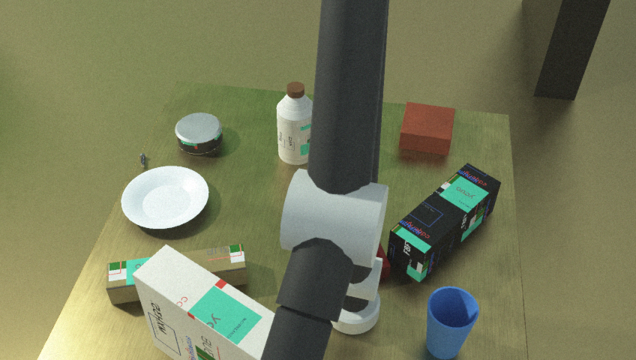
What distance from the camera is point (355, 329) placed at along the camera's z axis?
929 millimetres

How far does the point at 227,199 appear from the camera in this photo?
1.126 metres

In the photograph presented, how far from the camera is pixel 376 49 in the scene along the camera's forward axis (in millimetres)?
449

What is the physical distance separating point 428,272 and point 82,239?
157.3cm

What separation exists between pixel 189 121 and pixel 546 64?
193.7 centimetres

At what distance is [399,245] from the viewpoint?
99.3 cm

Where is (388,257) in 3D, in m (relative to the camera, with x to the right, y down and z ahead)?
(0.110, 0.122, 1.032)

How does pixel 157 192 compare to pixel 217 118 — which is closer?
pixel 157 192

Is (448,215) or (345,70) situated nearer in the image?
(345,70)

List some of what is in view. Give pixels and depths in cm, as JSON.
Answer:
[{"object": "box", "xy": [427, 128], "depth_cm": 120.0}, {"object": "cup", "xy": [451, 314], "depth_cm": 91.9}, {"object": "bottle", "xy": [294, 124], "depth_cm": 111.9}, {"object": "can", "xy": [199, 133], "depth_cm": 119.2}]

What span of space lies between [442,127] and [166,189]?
50.8 cm

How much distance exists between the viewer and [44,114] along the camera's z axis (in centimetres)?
271.5

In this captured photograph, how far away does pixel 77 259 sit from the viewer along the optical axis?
86.26 inches

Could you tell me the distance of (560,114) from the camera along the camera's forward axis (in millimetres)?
2748

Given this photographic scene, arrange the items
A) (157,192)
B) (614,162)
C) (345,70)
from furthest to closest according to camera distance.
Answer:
1. (614,162)
2. (157,192)
3. (345,70)

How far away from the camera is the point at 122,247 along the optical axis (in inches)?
41.29

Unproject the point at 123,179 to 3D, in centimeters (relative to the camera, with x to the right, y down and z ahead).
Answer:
(-72.6, -0.1, 245.4)

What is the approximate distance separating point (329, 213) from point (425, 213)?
0.588 m
